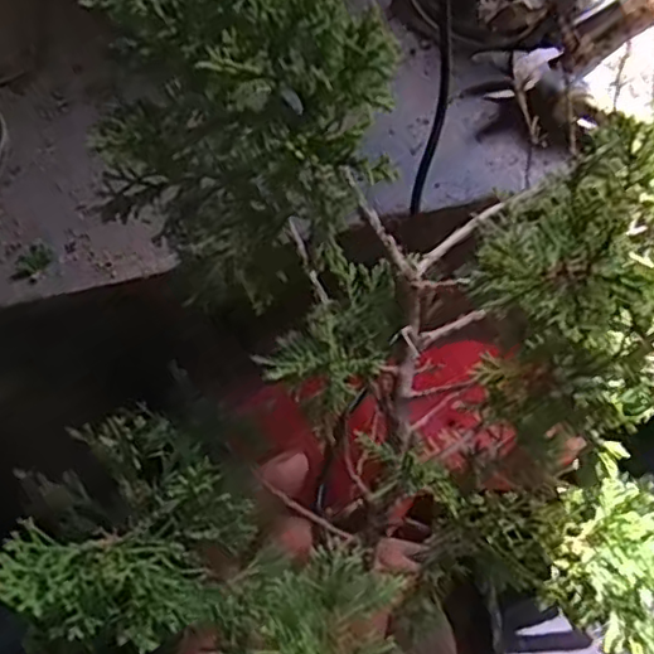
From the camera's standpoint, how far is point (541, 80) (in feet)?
1.199

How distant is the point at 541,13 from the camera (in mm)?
390

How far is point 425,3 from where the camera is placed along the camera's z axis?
1.287 ft

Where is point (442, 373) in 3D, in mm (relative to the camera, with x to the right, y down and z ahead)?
(41, 17, 261)

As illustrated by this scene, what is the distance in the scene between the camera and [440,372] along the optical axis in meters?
0.262

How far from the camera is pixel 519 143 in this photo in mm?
368

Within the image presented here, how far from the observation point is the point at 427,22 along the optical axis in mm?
390

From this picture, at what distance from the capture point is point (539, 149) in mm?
364

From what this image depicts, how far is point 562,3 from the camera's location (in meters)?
0.392

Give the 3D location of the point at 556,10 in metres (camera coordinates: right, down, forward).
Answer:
(0.119, -0.163, 0.391)

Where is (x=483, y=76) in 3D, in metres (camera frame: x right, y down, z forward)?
(0.078, -0.123, 0.372)

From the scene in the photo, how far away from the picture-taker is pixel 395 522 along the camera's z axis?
0.238 m
